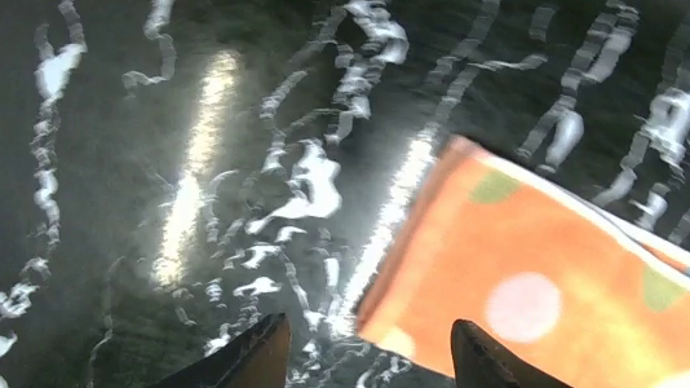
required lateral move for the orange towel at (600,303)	Right
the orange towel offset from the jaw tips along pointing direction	94 millimeters
